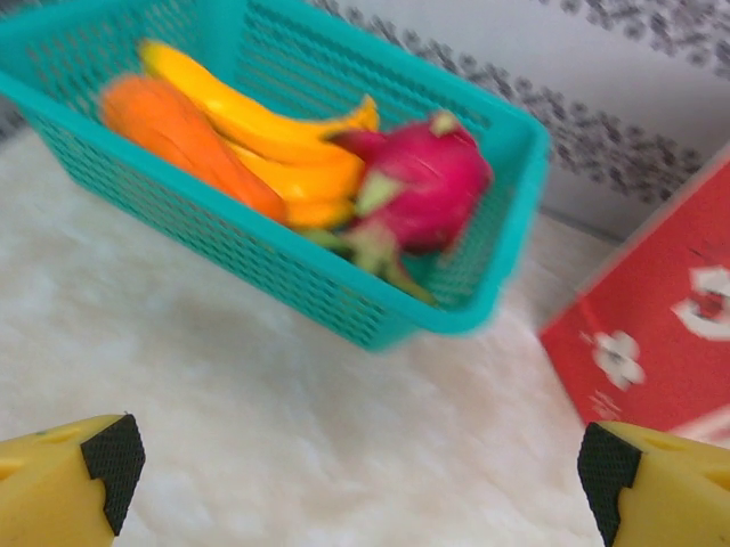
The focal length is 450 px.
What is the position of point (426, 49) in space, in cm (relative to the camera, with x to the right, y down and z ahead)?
(6.8, -22.4, 43.9)

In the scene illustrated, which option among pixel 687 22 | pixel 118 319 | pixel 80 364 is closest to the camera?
pixel 80 364

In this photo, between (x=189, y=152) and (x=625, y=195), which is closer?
(x=189, y=152)

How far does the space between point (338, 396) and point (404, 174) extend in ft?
0.516

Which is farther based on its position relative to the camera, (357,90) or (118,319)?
(357,90)

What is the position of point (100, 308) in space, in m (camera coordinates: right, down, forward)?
(-0.168, 0.020, 0.292)

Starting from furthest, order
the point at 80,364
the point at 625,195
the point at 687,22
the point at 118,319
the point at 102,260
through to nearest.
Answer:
the point at 625,195 → the point at 687,22 → the point at 102,260 → the point at 118,319 → the point at 80,364

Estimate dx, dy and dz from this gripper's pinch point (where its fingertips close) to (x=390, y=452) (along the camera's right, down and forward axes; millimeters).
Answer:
(20, 77, 189)

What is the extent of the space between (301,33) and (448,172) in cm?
21.7

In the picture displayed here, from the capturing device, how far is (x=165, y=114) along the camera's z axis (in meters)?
0.289

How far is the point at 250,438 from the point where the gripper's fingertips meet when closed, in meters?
0.194

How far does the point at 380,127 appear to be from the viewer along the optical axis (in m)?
0.430

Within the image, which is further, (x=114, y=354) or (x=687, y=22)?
(x=687, y=22)

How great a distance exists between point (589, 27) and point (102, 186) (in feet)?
1.379

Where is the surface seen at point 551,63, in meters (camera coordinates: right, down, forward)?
(0.182, -0.201, 0.417)

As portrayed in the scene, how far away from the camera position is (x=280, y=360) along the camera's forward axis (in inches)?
11.89

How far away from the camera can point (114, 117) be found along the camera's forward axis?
29.4cm

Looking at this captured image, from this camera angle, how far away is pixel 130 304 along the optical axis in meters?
0.299

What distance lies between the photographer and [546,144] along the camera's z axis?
14.20 inches

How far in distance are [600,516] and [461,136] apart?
290mm

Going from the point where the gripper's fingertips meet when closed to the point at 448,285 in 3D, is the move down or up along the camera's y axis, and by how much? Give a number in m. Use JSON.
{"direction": "up", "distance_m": 0.029}

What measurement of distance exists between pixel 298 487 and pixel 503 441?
0.473ft

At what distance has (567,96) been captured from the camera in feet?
1.421

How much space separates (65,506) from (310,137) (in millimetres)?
315

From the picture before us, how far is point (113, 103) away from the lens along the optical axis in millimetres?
297

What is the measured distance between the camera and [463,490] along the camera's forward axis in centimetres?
28.0

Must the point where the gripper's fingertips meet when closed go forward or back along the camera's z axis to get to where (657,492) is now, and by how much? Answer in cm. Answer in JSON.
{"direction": "back", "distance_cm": 2.1}
